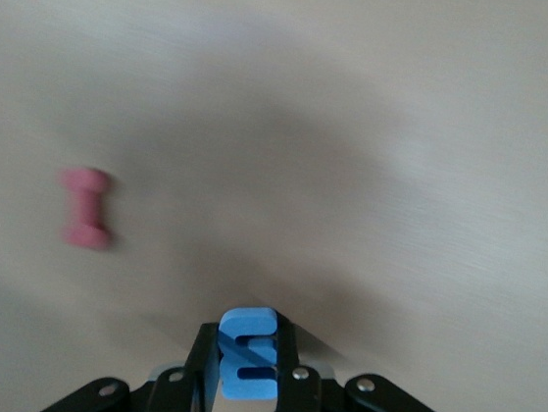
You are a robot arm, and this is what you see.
Query: How much is the distance from pixel [338, 191] to pixel [327, 5] (inches)?
Result: 2.7 inches
Query: Distance of pixel [327, 5] from the lens (inches)?
Result: 5.5 inches
Query: I'd like the distance from the camera to pixel [403, 314]. In inches, please.
Result: 5.9 inches
Query: What distance separates pixel [24, 250] from the camera (inches)?
Result: 6.4 inches
